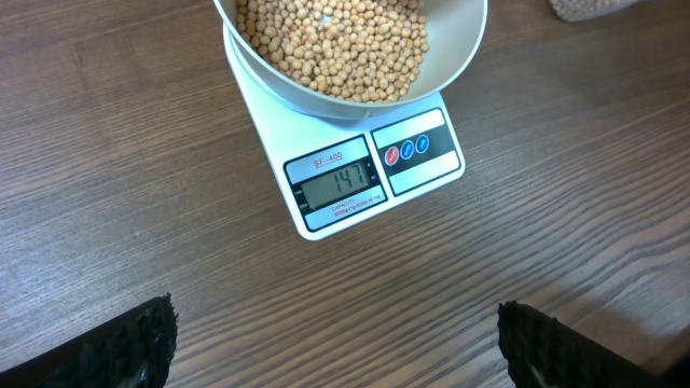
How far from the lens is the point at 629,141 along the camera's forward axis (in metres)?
0.362

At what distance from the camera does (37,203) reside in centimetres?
23.1

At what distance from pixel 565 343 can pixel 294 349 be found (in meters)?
0.218

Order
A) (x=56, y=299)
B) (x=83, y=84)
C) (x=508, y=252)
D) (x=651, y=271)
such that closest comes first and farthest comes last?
(x=56, y=299) → (x=83, y=84) → (x=508, y=252) → (x=651, y=271)

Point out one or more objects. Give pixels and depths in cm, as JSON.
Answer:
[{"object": "beans", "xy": [335, 43], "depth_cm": 24.2}, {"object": "scale", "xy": [361, 171], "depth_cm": 26.9}]

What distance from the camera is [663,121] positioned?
37.7 centimetres

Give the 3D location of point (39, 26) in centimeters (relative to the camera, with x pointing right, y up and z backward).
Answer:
(-22.0, 12.1, -24.9)

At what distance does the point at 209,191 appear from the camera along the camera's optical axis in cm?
25.8

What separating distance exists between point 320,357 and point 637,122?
1.312 feet

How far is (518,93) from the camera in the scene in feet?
1.107

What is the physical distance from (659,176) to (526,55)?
192 millimetres

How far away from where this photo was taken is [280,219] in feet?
0.877

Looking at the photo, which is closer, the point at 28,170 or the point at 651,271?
the point at 28,170

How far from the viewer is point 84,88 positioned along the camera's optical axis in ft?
0.817

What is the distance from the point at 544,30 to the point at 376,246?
11.33 inches

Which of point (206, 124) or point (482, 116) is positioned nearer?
point (206, 124)

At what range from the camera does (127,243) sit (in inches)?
9.47

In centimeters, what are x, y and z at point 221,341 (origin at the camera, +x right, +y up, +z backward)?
(-8.8, -10.3, -24.5)
